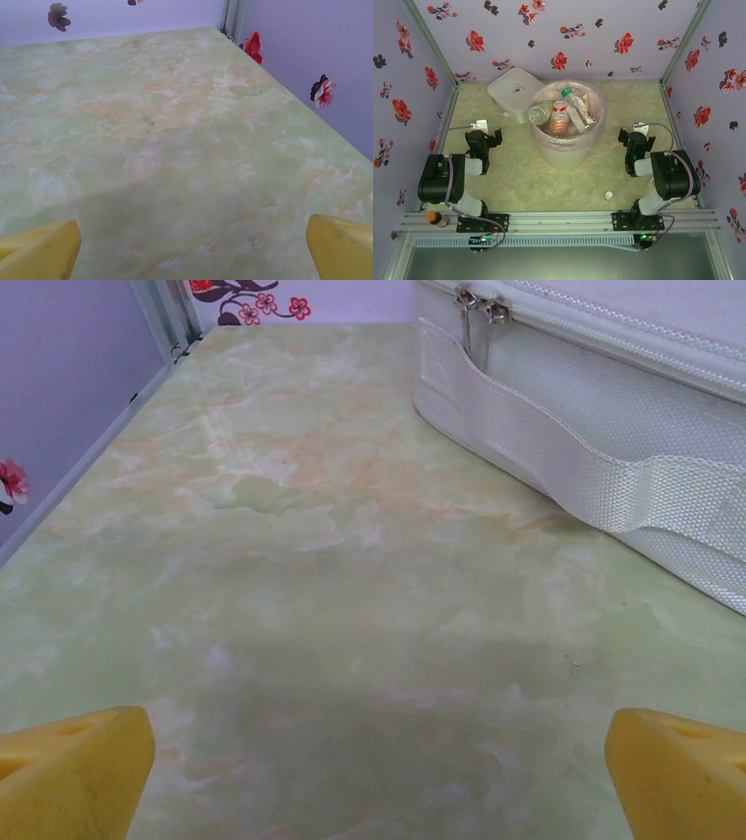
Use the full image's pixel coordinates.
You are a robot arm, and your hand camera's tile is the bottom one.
Side of the white box at pixel (583, 432) with respect to the end effector: left or right? Return JSON. -> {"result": "right"}
Is the gripper going to be short of the white box at pixel (583, 432) even after moving 20 centimetres in the direction it points? Return JSON. -> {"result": false}
Up or down, in the image from the gripper's camera, to point the fingers at the white box at pixel (583, 432)? Return JSON. -> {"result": "up"}
